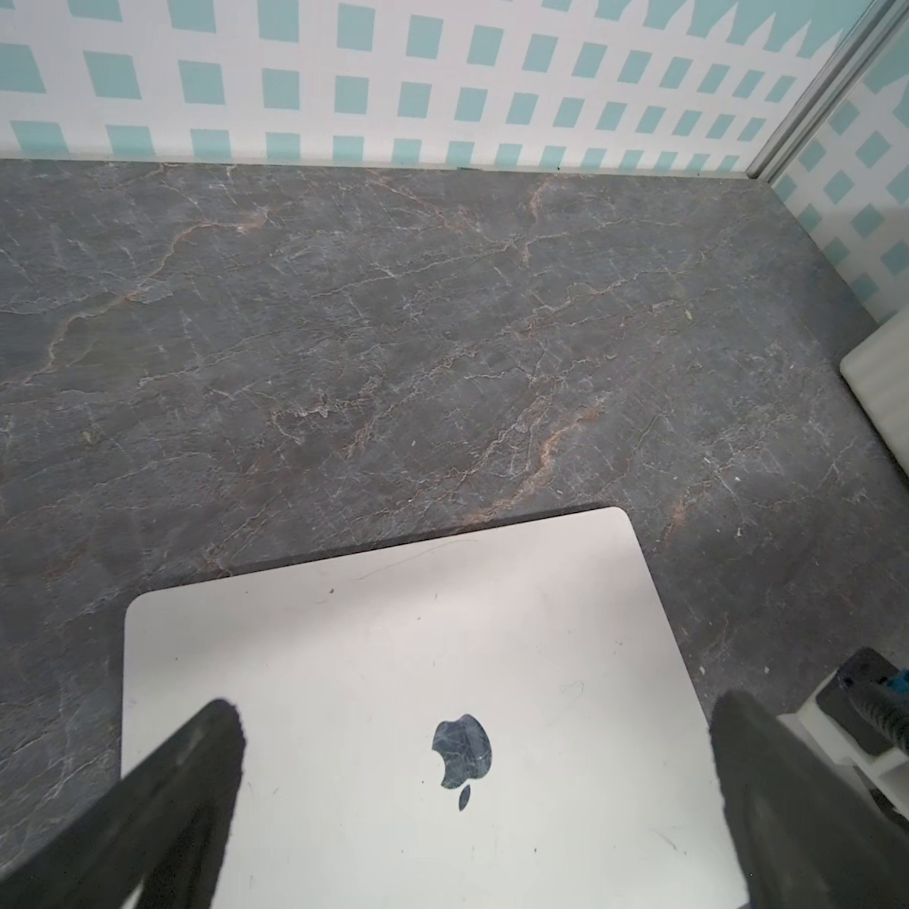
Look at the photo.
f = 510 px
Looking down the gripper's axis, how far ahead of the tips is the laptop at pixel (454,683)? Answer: 0.134m
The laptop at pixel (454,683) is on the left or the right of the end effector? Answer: left
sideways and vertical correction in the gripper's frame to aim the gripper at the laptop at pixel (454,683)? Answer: left 0.011m; down 0.153m
